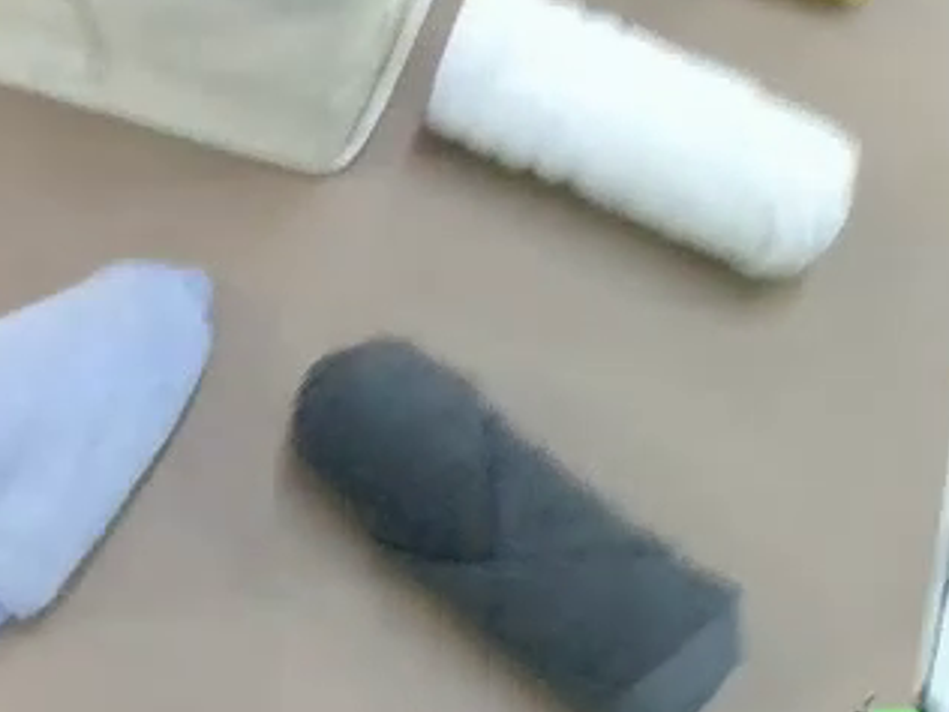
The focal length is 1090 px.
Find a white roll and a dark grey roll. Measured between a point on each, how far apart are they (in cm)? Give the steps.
White roll: at (671, 139), depth ≈ 48.9 cm
Dark grey roll: at (584, 596), depth ≈ 42.0 cm
Gap across the image ≈ 20.9 cm
Depth gap = 48.9 - 42.0 = 6.9 cm
Distance = √(gap across the image² + depth gap²) = √(20.9² + 6.9²) = 22.0 cm
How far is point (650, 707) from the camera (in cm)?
42.0
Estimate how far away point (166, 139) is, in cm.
52.7
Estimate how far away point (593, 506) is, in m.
0.436
